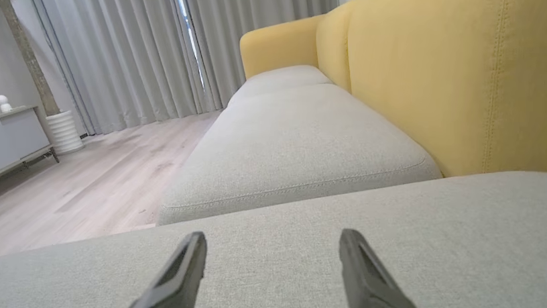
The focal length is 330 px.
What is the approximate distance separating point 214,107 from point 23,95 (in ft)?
5.814

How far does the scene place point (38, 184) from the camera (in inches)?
89.55

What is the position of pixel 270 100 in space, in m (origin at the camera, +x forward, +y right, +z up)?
(1.332, -0.012, 0.202)

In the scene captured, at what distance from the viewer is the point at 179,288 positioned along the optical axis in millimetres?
80

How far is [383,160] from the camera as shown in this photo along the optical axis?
24.06 inches

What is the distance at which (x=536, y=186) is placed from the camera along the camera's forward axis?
38.8cm

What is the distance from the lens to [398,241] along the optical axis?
1.005ft

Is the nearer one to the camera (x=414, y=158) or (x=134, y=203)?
(x=414, y=158)

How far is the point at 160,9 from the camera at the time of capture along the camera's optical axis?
349.8 centimetres

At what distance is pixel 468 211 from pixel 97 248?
17.64 inches

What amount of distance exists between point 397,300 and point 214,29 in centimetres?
373.6

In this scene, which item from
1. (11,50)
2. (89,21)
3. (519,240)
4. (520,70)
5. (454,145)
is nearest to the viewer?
(519,240)

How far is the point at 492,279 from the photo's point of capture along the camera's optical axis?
0.242 m

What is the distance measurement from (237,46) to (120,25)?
1.196 metres

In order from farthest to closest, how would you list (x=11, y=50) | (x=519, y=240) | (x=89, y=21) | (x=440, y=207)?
(x=89, y=21), (x=11, y=50), (x=440, y=207), (x=519, y=240)

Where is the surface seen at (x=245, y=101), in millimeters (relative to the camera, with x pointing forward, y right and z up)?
(1458, -121, 216)

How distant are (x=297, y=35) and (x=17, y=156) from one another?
2264 mm

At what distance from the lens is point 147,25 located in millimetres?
3556

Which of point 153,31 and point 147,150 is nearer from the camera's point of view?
point 147,150

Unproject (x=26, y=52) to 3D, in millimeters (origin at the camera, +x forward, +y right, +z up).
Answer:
(2942, -2124, 874)

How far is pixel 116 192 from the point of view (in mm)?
1780

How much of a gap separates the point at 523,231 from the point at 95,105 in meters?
4.138

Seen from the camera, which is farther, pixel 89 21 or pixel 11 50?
pixel 89 21
